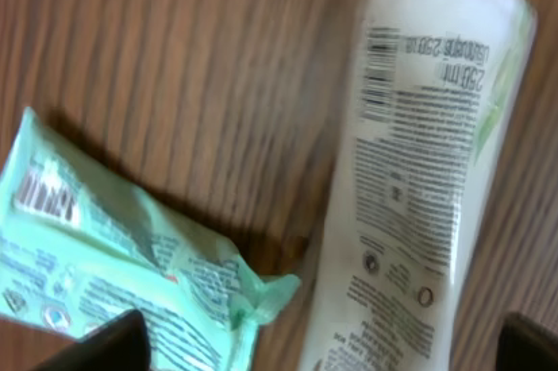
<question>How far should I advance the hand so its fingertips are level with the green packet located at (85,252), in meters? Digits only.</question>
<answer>0.065</answer>
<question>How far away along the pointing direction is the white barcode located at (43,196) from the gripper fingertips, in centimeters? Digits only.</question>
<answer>7.6</answer>
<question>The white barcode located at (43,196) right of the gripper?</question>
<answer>no</answer>
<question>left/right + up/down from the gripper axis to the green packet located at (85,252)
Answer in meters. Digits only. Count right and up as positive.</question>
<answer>-0.089, -0.024</answer>
